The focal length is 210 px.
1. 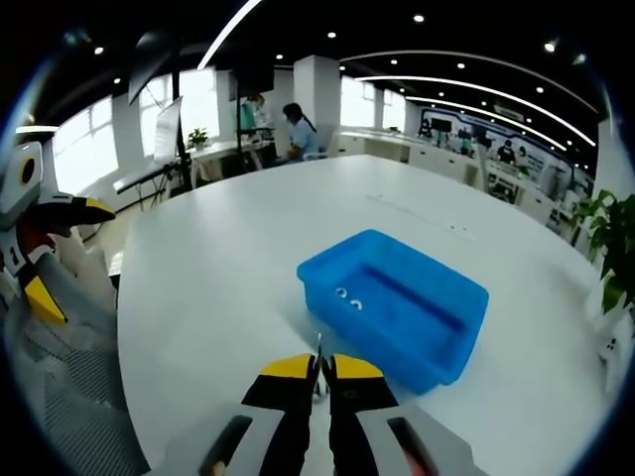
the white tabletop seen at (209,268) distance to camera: 0.275 m
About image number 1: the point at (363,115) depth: 4.714 m
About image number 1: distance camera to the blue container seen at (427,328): 0.194 m
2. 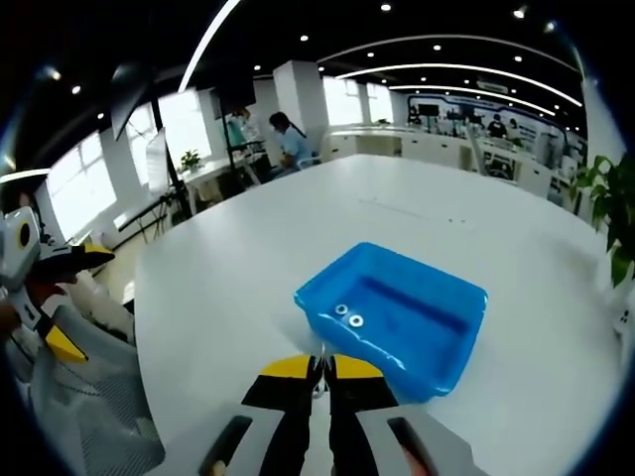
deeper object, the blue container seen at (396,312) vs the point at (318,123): the point at (318,123)
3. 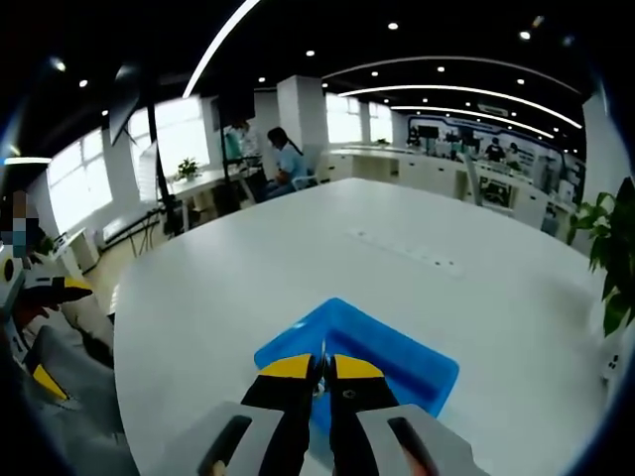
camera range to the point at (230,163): 1.541 m
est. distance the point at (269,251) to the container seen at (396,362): 0.358 m
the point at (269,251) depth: 0.470 m
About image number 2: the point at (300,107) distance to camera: 3.085 m
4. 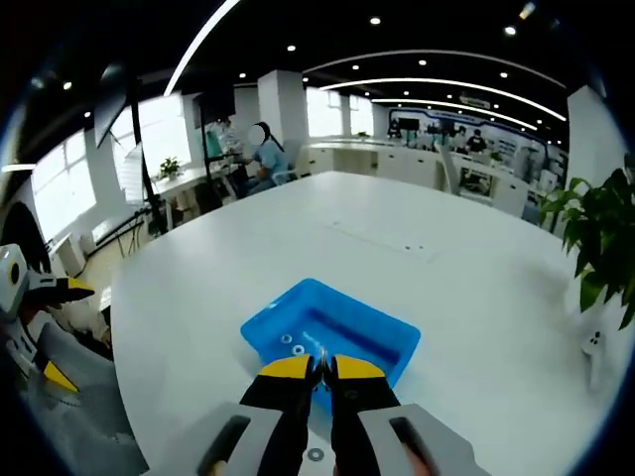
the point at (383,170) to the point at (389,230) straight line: 2.314 m
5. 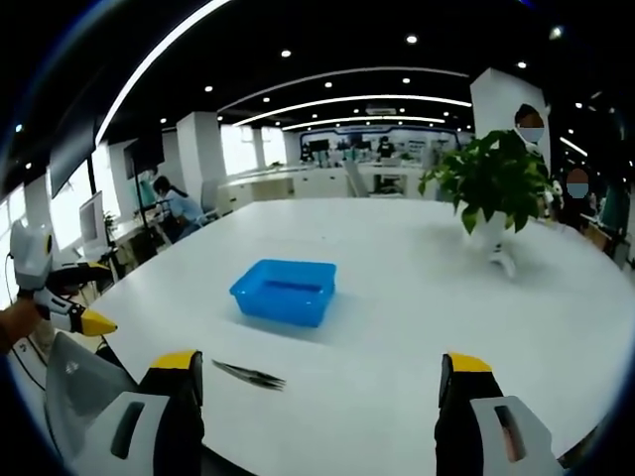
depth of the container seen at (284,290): 0.420 m
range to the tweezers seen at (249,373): 0.249 m
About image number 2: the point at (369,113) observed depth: 5.013 m
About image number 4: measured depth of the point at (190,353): 0.235 m
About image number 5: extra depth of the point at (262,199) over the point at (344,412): 3.184 m
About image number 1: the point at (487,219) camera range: 0.447 m
